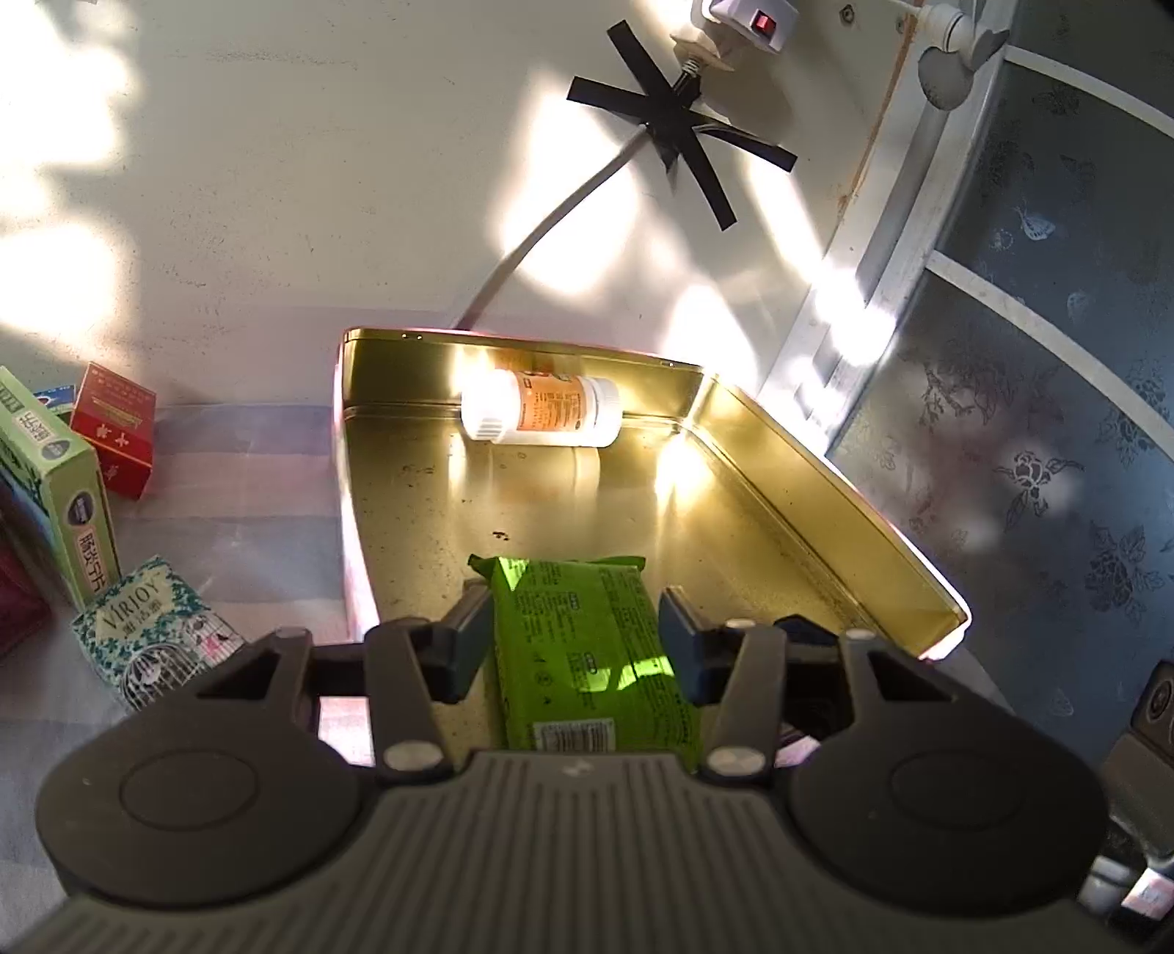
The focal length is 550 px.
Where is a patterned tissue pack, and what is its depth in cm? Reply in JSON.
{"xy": [155, 632], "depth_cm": 15.7}
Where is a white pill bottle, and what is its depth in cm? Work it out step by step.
Position in the image: (544, 419)
Opposite edges: (459, 403), (622, 417)
Size in pixels = √((622 - 459)² + (417 - 403)²) = 164 px
True size ≈ 11.7 cm
Depth = focal length · true size / size in pixels = 550 · 11.7 / 164 = 39.2 cm
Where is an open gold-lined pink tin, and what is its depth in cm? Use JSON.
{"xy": [844, 507], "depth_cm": 34.5}
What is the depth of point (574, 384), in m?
0.380
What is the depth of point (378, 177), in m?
0.296
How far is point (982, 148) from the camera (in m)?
0.374
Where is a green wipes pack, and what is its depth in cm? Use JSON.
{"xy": [588, 646], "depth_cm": 21.8}
